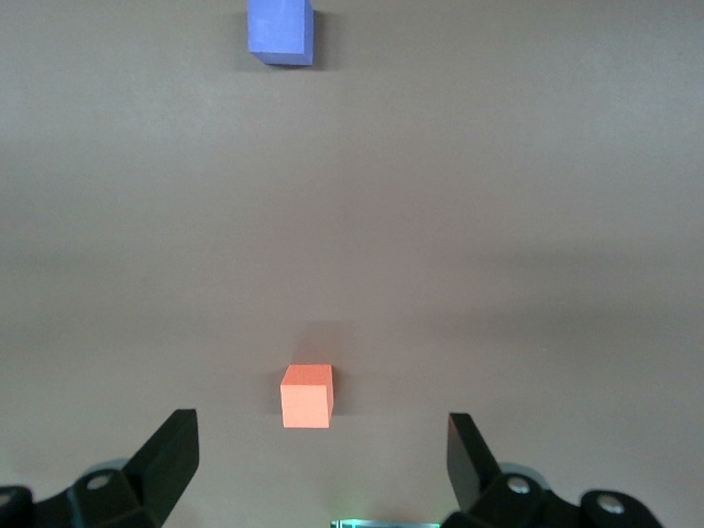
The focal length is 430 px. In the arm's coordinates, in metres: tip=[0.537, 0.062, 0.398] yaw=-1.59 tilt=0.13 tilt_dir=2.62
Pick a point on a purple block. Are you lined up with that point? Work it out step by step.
Purple block: at (281, 31)
Where the gripper would land: (362, 241)
Error right in the picture ≈ -0.082 m
Error up in the picture ≈ 0.234 m
Picture right, in the arm's axes = (cos(yaw), sin(yaw)) = (cos(-1.59), sin(-1.59)) = (-0.019, -1.000)
Picture up, in the arm's axes = (-sin(yaw), cos(yaw)) = (1.000, -0.019)
Move = error right × picture right + error up × picture up = -0.082 × (-0.019, -1.000) + 0.234 × (1.000, -0.019) = (0.236, 0.078) m
Target = tip + move = (0.537, 0.062) + (0.236, 0.078) = (0.773, 0.140) m
Distance to move = √(0.236² + 0.078²) = 0.249 m
Lined up (within 0.02 m)? 0.249 ≥ 0.02, so no
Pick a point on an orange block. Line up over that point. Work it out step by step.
Orange block: at (307, 395)
Where the gripper would land: (362, 241)
Error right in the picture ≈ -0.071 m
Error up in the picture ≈ -0.194 m
Picture right, in the arm's axes = (cos(yaw), sin(yaw)) = (cos(-1.59), sin(-1.59)) = (-0.019, -1.000)
Picture up, in the arm's axes = (-sin(yaw), cos(yaw)) = (1.000, -0.019)
Move = error right × picture right + error up × picture up = -0.071 × (-0.019, -1.000) + (-0.194) × (1.000, -0.019) = (-0.193, 0.075) m
Target = tip + move = (0.537, 0.062) + (-0.193, 0.075) = (0.344, 0.137) m
Distance to move = √((-0.193)² + 0.075²) = 0.207 m
Lined up before the move (within 0.02 m)? 0.207 ≥ 0.02, so no
